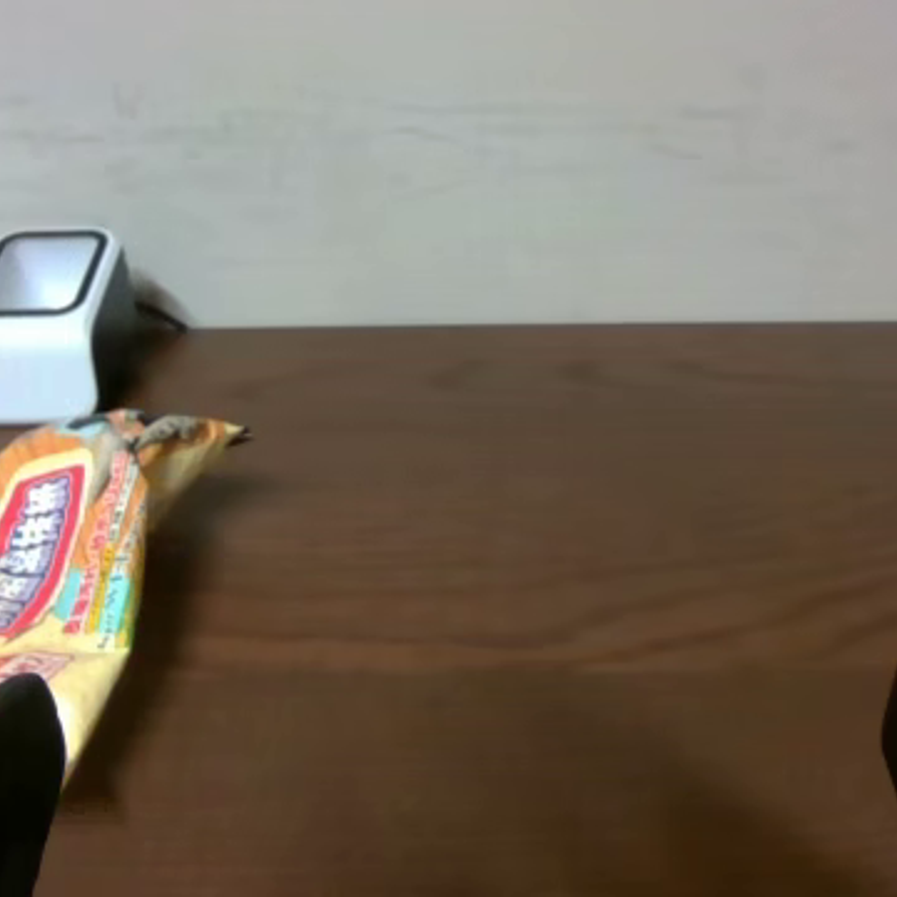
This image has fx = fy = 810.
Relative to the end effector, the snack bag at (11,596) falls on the left.
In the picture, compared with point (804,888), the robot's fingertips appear higher.
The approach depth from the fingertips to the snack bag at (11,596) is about 182 mm.
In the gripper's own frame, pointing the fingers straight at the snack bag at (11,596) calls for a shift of 171 mm left and 109 mm down.
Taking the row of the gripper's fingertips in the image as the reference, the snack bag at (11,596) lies above it.
